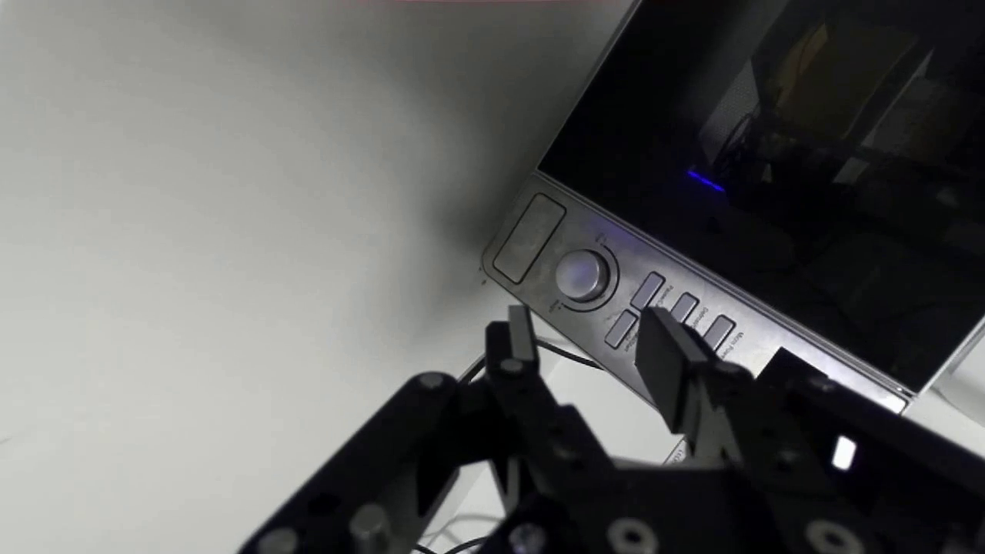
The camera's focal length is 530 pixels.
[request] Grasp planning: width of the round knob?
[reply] 1.3 inches
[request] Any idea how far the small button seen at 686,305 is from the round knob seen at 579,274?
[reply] 2.5 inches
